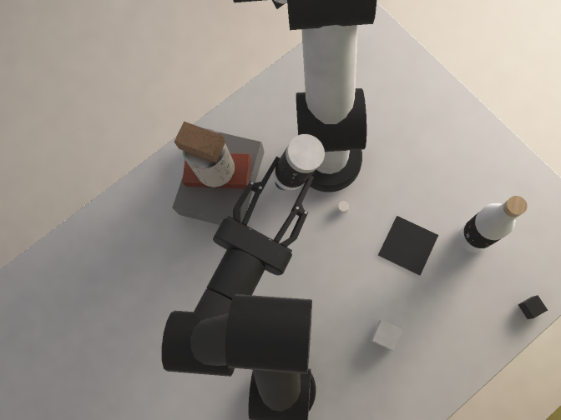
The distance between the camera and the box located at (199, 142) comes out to 0.858 meters.
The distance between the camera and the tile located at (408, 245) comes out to 1.011 meters.
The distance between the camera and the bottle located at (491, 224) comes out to 0.853 meters.
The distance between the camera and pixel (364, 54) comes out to 1.131 meters.
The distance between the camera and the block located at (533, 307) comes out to 0.936 meters.
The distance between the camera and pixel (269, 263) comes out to 0.774 meters.
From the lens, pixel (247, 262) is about 0.762 meters away.
